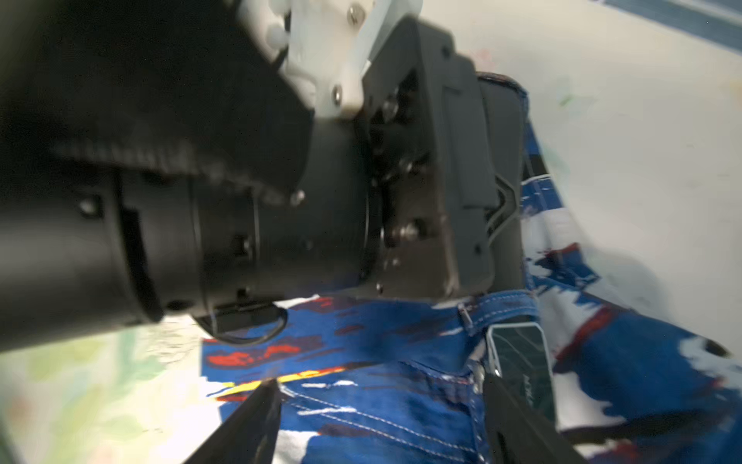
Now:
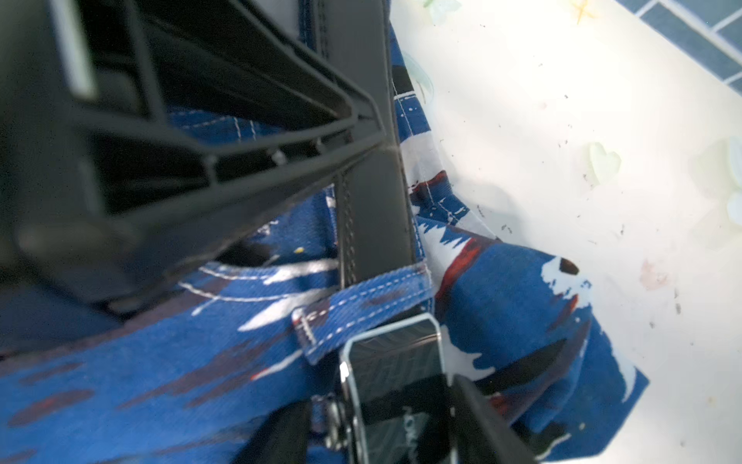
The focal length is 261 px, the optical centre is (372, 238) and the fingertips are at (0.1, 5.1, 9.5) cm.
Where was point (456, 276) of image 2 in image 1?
[588, 334]
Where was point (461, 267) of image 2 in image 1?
[593, 327]
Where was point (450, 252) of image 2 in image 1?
[582, 313]
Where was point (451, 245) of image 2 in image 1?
[583, 307]
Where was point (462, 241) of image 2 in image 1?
[594, 305]
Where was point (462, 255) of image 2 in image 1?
[594, 318]
